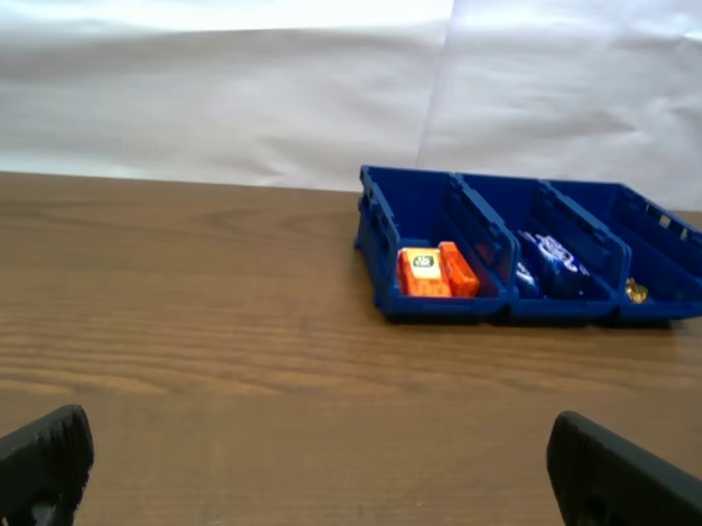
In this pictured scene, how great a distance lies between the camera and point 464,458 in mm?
299

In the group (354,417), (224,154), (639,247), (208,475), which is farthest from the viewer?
(224,154)

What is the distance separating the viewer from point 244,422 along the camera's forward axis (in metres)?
0.29

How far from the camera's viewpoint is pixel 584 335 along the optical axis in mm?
430

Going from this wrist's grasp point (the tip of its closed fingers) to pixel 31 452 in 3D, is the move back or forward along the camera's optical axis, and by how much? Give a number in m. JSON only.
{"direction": "back", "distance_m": 0.019}

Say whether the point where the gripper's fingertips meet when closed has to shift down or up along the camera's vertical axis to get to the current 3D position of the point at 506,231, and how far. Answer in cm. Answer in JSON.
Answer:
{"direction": "up", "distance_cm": 6.1}

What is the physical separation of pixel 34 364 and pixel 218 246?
0.20m

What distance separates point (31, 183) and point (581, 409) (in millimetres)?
592

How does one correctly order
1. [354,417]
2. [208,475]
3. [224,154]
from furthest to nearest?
[224,154]
[354,417]
[208,475]

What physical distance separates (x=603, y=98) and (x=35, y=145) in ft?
2.26

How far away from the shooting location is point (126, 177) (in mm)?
561

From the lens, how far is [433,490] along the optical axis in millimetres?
276

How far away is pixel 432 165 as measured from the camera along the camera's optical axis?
2.031ft

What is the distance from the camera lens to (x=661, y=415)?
1.178ft

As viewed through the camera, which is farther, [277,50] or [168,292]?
[277,50]

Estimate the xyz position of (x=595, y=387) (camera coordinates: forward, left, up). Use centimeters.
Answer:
(37.4, -18.4, -9.5)

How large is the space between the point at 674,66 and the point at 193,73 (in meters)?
0.57

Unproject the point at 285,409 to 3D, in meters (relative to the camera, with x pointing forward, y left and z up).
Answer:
(0.307, 0.043, -0.096)

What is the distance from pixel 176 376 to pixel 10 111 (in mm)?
407

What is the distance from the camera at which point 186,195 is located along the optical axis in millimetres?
548

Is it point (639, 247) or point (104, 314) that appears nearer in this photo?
point (104, 314)

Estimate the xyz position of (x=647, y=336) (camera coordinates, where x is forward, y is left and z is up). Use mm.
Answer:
(443, -262, -66)

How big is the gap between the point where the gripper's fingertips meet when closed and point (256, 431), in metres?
0.21

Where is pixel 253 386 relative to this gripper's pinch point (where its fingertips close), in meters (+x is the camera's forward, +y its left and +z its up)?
(0.222, 0.058, -0.048)

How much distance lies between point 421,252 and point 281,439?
0.704ft

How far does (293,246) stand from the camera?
1.591ft

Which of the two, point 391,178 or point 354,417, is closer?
point 354,417
